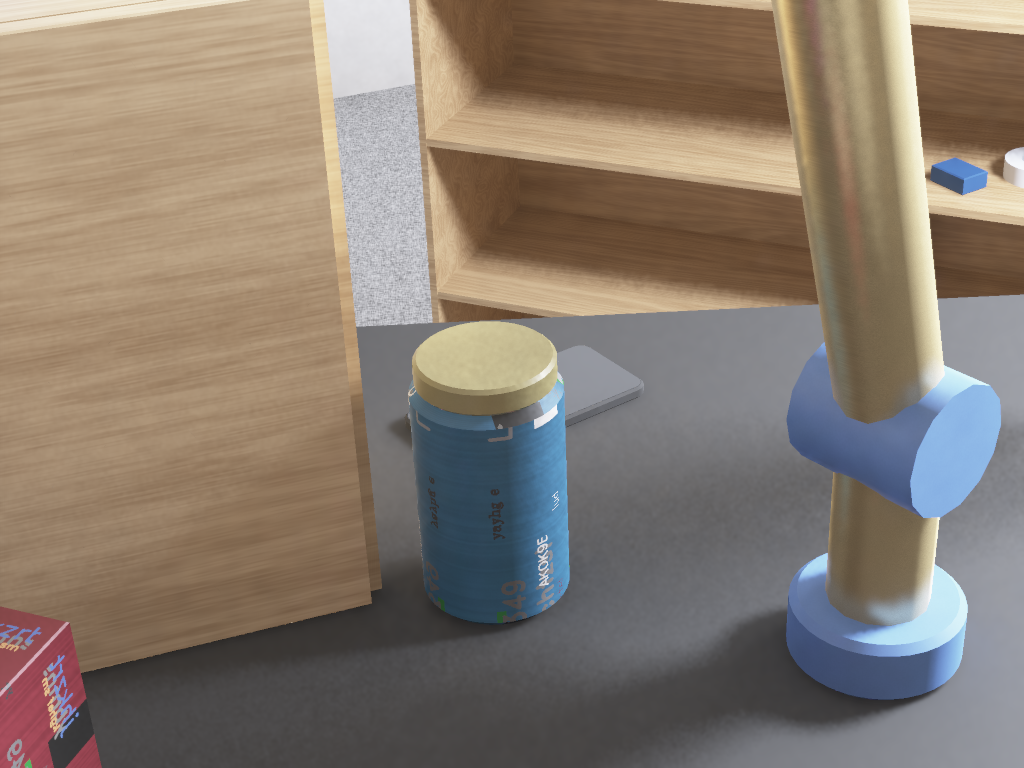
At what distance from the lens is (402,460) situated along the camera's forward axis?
3.405 ft

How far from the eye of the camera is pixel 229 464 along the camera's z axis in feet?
2.763

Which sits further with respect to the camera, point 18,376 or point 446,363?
point 446,363

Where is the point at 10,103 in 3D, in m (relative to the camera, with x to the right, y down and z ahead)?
(-0.213, -0.119, 0.721)

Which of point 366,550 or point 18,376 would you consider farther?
point 366,550

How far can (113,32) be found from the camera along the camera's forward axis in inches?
28.39

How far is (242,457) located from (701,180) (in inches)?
38.48

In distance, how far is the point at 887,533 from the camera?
80.2cm

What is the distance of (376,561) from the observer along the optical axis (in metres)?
0.919

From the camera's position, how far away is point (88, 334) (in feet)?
2.572

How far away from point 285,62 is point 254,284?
10.9 cm

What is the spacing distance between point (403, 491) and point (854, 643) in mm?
304

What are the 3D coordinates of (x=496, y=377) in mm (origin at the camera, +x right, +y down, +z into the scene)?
(-8, -3, 832)

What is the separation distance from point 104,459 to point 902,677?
40.1 centimetres

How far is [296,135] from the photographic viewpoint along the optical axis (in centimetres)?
77.0

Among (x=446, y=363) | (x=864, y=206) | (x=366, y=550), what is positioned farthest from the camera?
(x=366, y=550)

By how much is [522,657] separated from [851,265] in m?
0.286

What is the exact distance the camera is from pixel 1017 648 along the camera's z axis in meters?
0.865

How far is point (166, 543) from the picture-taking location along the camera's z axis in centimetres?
85.2

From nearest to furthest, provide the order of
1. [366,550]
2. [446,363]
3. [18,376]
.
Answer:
1. [18,376]
2. [446,363]
3. [366,550]

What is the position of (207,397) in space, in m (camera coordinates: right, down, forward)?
(-0.147, 0.007, 0.820)

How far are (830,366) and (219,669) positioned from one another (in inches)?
13.80
